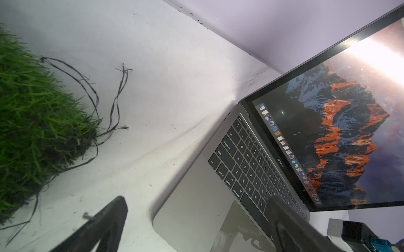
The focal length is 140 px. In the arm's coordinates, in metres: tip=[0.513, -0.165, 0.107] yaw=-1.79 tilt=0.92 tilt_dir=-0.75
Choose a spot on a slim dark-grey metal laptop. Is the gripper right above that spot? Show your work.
Slim dark-grey metal laptop: pixel (196, 207)
Spot straight below the gripper: (158, 189)
Offset right in the image: about 0.049 m
Offset up in the image: about -0.023 m
Image right, in the arm's axes = (cos(yaw), sin(yaw)) = (cos(-1.79), sin(-1.79)) = (-0.217, -0.976)
Image up, in the arm's axes = (-sin(yaw), cos(yaw)) = (0.976, -0.217)
Move = offset right * image right + offset up * image up = 0.049 * (-0.217, -0.976) + (-0.023) * (0.976, -0.217) = (-0.033, -0.043) m
New position = tip + move = (0.513, -0.165) + (-0.033, -0.043) = (0.480, -0.208) m
Length of the move = sqrt((-0.033)^2 + (-0.043)^2) = 0.054 m
Lined up (within 0.02 m)? 0.054 >= 0.02, so no
